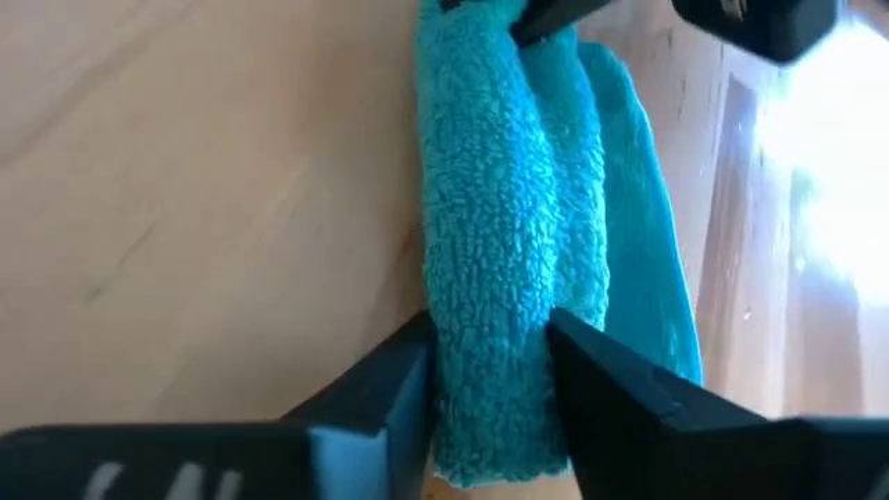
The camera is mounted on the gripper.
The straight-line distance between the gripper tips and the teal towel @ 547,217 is 3.0 centimetres.
